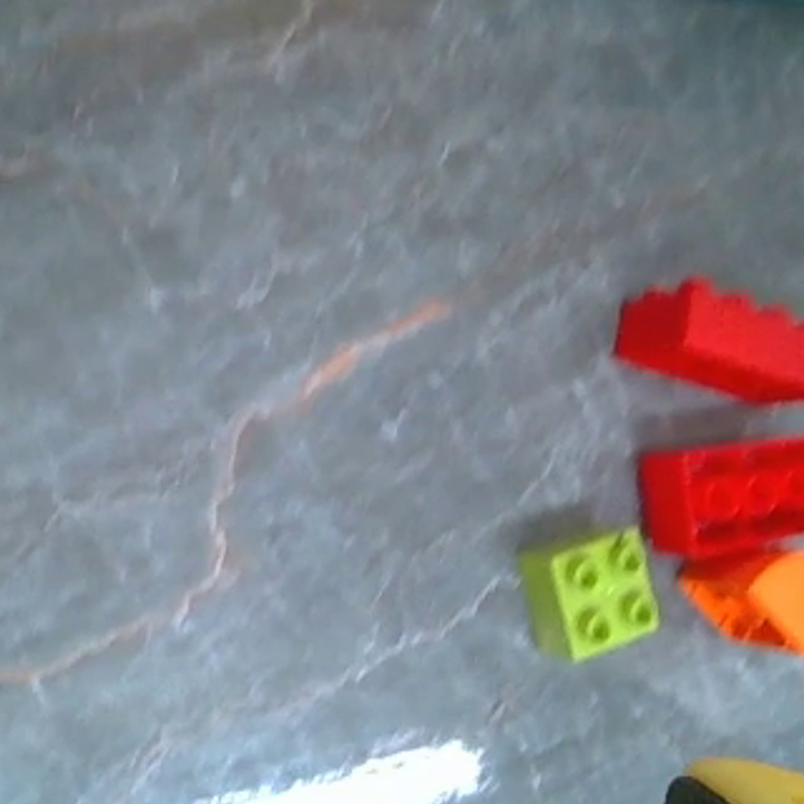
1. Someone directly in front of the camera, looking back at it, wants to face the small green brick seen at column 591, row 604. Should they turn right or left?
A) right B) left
B)
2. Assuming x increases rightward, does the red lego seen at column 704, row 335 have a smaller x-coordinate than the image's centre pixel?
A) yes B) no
B)
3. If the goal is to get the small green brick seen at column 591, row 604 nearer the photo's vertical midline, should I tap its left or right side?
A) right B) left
A)
